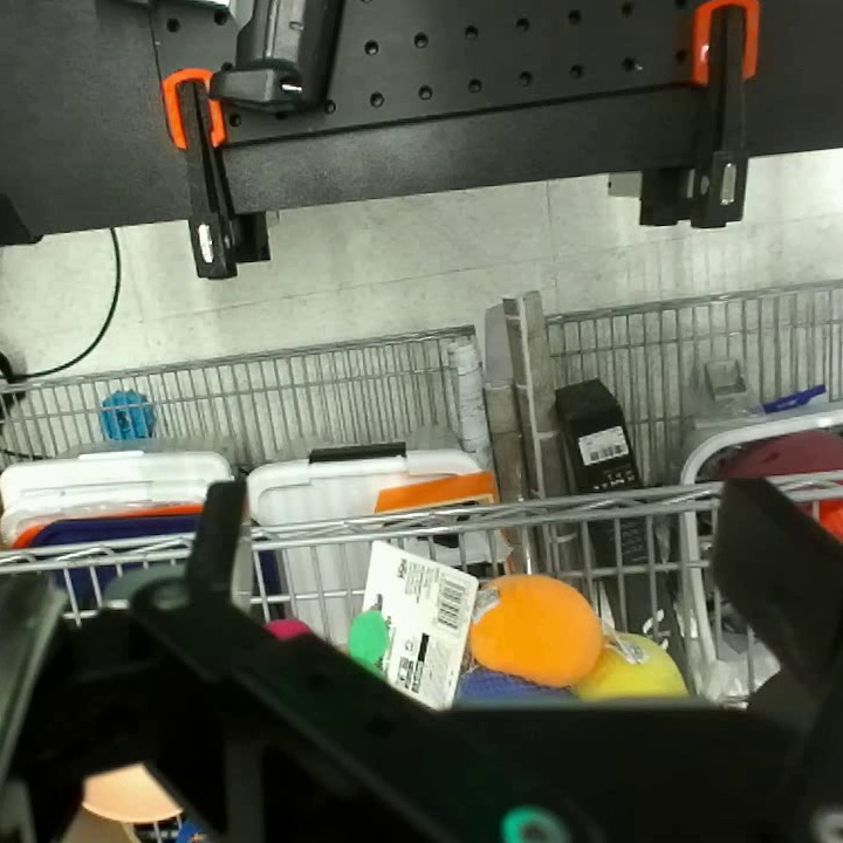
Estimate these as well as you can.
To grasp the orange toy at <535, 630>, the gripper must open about 7.9cm.
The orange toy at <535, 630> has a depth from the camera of 52.9cm.
